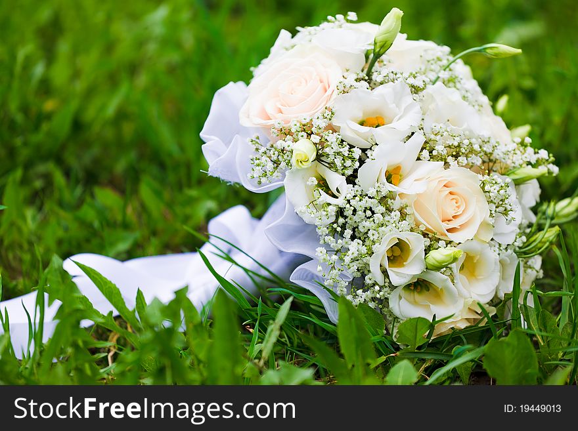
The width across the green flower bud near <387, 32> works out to 0.5 in.
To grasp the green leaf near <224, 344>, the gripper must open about 0.6 in.
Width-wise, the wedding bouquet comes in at 9.0 in.
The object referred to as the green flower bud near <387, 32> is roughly 1.4 in long.
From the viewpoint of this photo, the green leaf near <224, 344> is 20.5 in away.
